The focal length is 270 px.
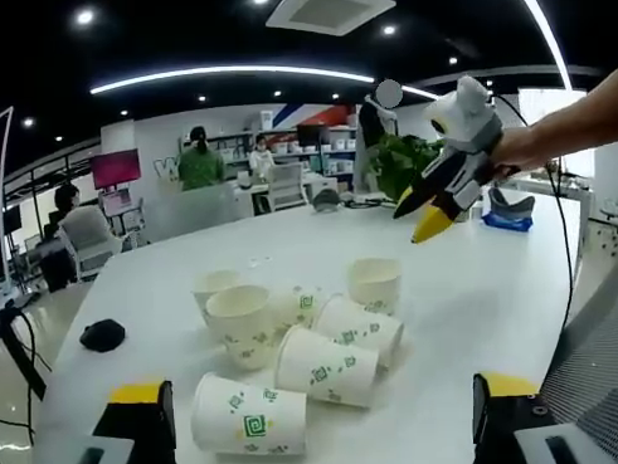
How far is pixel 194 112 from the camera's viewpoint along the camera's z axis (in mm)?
4666

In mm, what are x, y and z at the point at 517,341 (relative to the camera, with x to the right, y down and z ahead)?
(263, 132, 237)

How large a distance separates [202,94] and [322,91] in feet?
9.031

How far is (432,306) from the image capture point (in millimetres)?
361

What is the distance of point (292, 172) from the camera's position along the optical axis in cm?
323.7

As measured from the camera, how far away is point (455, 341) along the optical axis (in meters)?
0.275

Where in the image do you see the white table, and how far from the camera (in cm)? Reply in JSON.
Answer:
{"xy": [486, 289], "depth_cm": 37.2}

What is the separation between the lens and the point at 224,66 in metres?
3.295

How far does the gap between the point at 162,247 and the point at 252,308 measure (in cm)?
86.0

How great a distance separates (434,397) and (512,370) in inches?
4.05

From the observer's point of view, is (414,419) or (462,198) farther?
(462,198)

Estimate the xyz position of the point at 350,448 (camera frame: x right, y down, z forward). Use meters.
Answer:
(0.033, 0.181, 0.168)

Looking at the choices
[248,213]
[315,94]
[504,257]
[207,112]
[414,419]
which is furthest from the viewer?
[315,94]

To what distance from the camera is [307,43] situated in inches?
126.51

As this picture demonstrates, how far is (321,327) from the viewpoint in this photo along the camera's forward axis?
267 millimetres

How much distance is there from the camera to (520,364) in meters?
0.202

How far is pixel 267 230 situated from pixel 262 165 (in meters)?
3.504

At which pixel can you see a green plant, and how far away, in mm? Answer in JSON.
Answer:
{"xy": [398, 164], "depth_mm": 800}
